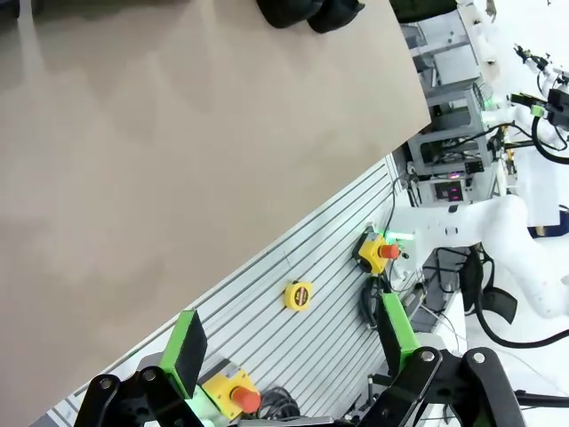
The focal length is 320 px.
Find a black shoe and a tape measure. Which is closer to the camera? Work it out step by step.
Black shoe: at (281, 13), depth ≈ 42.7 cm
Tape measure: at (299, 291), depth ≈ 65.0 cm
Depths: 42.7 < 65.0
Closer: black shoe
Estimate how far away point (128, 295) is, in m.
0.31
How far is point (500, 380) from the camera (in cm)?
7.8
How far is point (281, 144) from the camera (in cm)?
46.9
